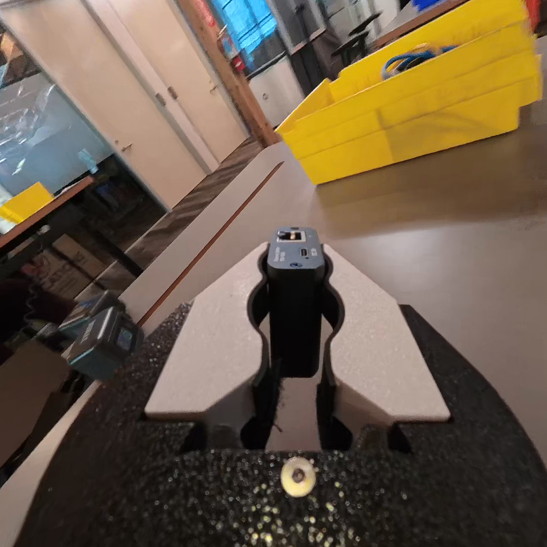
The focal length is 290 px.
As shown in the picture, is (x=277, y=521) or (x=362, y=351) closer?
(x=277, y=521)

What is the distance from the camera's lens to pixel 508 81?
0.865 ft

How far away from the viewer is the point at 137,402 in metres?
0.067

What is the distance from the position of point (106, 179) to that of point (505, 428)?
14.356 feet

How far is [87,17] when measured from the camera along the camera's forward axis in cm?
355.5

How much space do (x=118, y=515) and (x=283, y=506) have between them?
0.084 feet

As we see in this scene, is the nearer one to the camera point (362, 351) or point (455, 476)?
point (455, 476)

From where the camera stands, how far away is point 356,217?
34.5 cm

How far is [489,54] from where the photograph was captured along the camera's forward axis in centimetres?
25.5

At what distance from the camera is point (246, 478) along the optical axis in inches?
1.94

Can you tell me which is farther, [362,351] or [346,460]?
[362,351]

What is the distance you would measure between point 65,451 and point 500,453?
3.32 inches

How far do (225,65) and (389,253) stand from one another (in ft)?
12.441

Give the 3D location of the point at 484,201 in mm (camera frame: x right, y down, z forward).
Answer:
(193, -65, 250)

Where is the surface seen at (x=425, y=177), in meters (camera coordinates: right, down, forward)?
(0.180, -0.113, 0.328)

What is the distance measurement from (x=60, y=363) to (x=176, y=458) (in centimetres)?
51.8

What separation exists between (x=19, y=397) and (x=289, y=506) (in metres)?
0.543

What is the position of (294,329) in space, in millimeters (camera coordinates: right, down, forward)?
(10, 24, 123)

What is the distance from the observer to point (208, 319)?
0.088 m

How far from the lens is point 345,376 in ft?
0.228

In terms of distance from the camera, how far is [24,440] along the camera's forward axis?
42.2 centimetres
